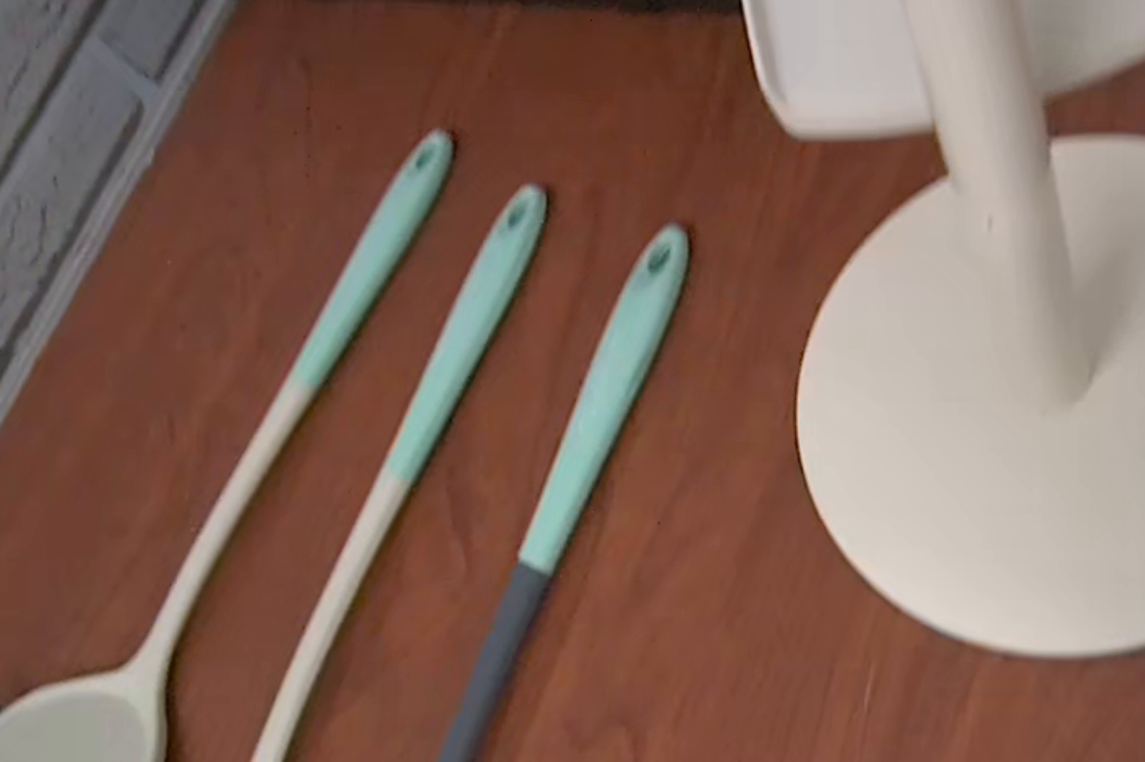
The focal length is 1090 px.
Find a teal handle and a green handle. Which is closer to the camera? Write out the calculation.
Teal handle: pixel (415, 185), depth ≈ 42.4 cm
Green handle: pixel (654, 286), depth ≈ 35.3 cm
Comparison: 35.3 < 42.4
Closer: green handle
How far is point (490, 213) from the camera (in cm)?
41.3
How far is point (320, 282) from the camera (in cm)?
44.5
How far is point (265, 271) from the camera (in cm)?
46.2
